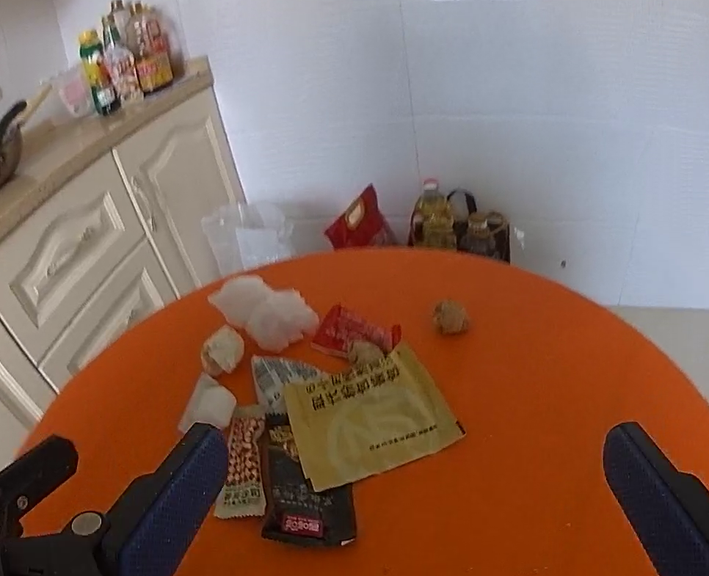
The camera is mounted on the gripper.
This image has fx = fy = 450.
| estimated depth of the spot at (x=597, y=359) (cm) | 29 |
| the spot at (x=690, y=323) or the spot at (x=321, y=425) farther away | spot at (x=690, y=323) |
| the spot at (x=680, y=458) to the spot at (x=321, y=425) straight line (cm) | 24 |
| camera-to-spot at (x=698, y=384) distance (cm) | 97 |
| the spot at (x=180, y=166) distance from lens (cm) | 107 |
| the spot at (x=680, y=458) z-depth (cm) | 22 |
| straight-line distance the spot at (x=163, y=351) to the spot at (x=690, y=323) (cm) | 143 |
